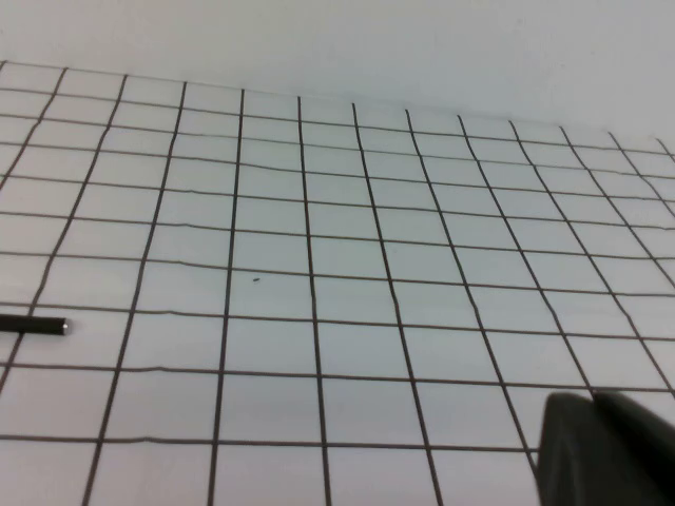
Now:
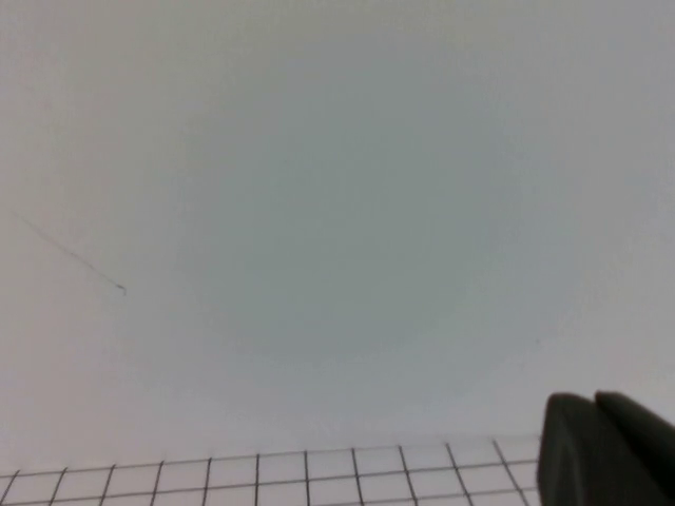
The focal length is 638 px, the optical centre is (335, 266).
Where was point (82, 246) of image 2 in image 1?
out of view
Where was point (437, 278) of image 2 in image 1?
out of view
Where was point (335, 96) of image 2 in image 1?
out of view
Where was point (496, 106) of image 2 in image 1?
out of view
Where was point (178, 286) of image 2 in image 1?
out of view
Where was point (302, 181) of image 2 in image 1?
out of view
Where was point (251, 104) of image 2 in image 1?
out of view
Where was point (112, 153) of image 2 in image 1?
out of view
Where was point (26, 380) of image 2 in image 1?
out of view
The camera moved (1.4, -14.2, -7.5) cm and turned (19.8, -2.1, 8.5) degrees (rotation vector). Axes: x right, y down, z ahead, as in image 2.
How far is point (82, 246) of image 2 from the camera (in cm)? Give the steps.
In image 1: out of view, so can't triangulate
Estimated depth ≈ 55.5 cm
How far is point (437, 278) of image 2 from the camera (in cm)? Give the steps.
In image 1: out of view, so can't triangulate
Estimated depth ≈ 61.8 cm
